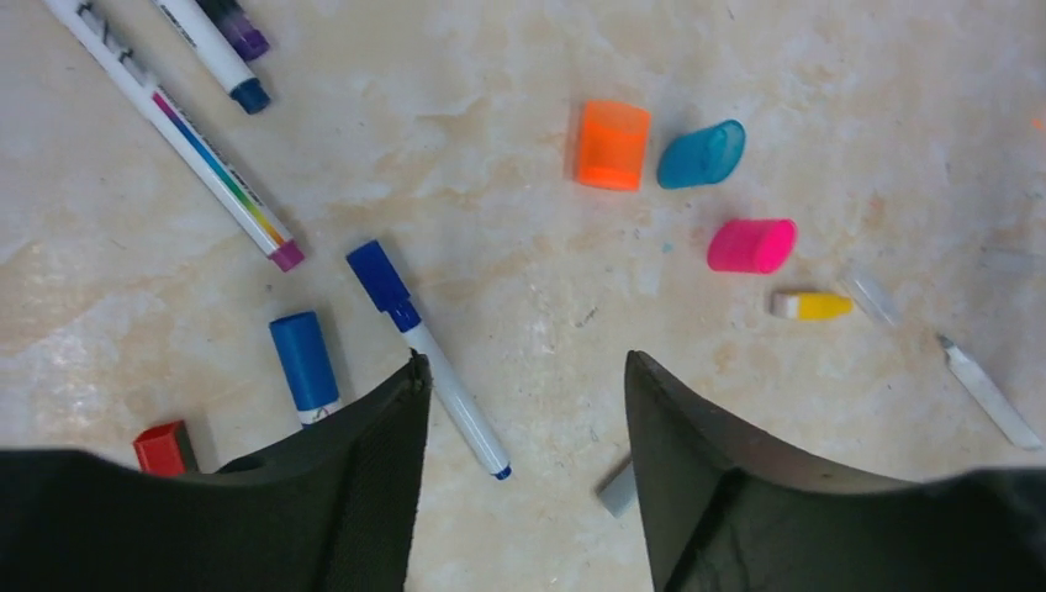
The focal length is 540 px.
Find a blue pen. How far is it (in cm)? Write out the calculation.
Pixel: (450, 392)
Edge pixels: (360, 247), (501, 479)
Size in the image = √((501 - 360)² + (479 - 247)²) = 271 px
Real size ≈ 10.4 cm
Distance from the camera = focal length · real size / size in the image = 540 · 10.4 / 271 = 20.7 cm
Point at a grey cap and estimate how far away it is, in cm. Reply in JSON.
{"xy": [621, 487], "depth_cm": 23.0}
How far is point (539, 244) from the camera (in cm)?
21.2
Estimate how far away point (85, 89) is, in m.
0.159
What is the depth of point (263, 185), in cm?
17.8
